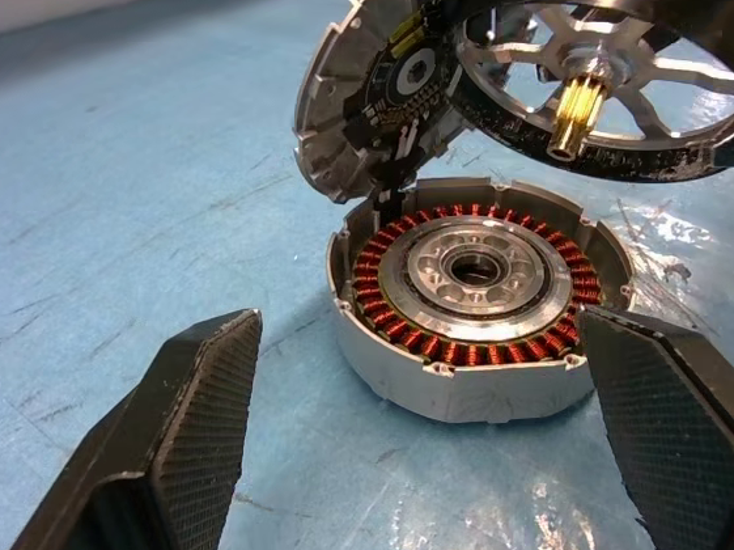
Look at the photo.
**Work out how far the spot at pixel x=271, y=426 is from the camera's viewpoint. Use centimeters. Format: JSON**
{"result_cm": 13.9}

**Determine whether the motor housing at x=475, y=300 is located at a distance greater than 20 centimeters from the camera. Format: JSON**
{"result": false}

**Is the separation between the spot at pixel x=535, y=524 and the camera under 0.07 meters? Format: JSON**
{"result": false}

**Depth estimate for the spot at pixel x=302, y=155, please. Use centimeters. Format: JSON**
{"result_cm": 12.3}

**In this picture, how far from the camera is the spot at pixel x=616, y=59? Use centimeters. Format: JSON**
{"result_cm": 10.5}

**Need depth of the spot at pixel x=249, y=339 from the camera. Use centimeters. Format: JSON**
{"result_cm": 9.9}

